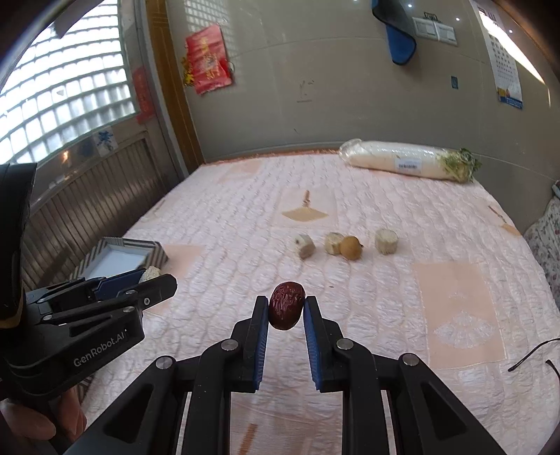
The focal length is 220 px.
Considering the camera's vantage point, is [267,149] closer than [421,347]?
No

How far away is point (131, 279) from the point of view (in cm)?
15.1

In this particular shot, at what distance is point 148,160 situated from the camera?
1.997ft

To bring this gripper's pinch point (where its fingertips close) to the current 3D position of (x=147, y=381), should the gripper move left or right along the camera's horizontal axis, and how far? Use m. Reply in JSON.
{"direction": "left", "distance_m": 0.047}

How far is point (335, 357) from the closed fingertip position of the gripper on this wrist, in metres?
0.060

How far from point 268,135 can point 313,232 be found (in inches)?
23.05

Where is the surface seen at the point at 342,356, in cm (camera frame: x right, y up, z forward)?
(2.3, -4.0, 7.1)

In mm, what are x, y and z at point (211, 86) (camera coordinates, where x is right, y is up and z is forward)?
(-259, 605, 607)

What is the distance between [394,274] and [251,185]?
0.353 m

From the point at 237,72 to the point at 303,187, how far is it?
22.24 inches

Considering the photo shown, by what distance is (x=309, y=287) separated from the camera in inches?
8.99

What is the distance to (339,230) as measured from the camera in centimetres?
29.5

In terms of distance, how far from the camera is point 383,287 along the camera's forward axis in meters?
0.209

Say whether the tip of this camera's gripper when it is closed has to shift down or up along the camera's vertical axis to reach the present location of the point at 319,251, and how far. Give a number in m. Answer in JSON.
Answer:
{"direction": "up", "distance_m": 0.033}

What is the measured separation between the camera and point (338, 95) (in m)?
0.566

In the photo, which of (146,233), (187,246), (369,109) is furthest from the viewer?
(369,109)

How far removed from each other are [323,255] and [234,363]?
20.8 cm

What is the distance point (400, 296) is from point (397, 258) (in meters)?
0.058

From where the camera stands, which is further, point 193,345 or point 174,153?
point 174,153

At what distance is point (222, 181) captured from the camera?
20.59 inches

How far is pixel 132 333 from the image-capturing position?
84mm

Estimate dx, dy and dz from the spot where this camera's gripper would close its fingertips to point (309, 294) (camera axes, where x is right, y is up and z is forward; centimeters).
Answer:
(2.8, -1.1, 9.1)

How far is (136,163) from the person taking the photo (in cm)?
55.9

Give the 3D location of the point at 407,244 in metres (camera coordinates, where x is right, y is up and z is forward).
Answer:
(0.166, 0.005, 0.248)

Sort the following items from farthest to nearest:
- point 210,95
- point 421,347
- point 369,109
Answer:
point 210,95, point 369,109, point 421,347

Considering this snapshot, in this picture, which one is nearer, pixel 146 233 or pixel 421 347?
pixel 421 347

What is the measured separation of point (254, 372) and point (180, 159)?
2.852 feet
